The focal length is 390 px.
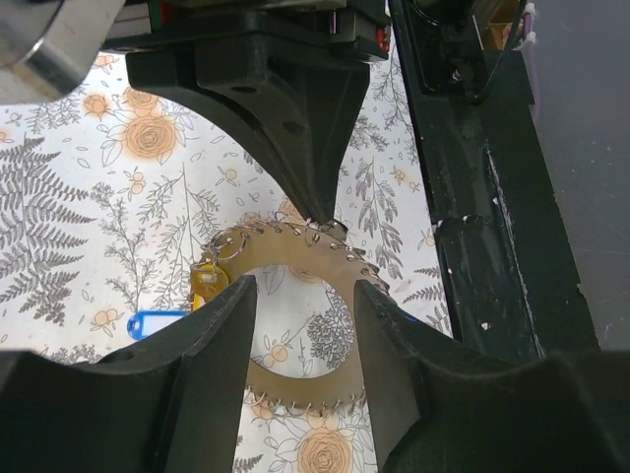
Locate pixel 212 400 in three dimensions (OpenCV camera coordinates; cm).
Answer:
(-2.1, 3.6, 8.6)

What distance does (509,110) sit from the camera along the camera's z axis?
374 millimetres

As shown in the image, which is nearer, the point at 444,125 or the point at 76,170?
the point at 76,170

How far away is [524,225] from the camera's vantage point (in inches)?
13.48

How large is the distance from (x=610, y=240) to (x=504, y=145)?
12.9 cm

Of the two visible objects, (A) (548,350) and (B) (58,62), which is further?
(A) (548,350)

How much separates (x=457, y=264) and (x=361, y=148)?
0.131 metres

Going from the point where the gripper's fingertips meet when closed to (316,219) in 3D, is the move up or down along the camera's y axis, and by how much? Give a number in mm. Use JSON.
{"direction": "up", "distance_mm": 29}

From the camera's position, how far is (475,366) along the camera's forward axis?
0.067m

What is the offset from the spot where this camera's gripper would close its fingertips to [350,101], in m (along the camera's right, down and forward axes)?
(0.022, -0.082, 0.029)

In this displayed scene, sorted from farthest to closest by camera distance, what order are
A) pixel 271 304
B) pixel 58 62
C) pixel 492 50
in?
pixel 492 50, pixel 271 304, pixel 58 62

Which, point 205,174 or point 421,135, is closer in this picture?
point 205,174

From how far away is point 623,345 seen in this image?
0.323m

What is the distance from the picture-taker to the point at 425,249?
0.326 m

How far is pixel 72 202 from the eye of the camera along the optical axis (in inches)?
12.02

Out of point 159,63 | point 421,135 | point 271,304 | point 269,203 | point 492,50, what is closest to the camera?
point 159,63

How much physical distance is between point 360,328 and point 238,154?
0.778ft

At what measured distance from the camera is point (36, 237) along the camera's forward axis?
0.295 meters

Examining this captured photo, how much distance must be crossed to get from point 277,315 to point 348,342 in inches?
2.34

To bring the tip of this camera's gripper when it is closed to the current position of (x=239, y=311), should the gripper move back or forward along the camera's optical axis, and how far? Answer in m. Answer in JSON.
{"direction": "back", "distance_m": 0.029}

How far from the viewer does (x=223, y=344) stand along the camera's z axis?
0.098 m

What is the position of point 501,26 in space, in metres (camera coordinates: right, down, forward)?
(0.205, -0.225, 0.402)

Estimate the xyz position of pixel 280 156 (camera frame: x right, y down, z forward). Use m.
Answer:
(-0.012, -0.036, 0.165)

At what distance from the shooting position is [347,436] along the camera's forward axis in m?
0.282

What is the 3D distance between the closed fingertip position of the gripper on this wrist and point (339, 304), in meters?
0.162

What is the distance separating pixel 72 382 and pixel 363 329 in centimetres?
9.6

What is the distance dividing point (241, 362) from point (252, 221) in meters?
0.202
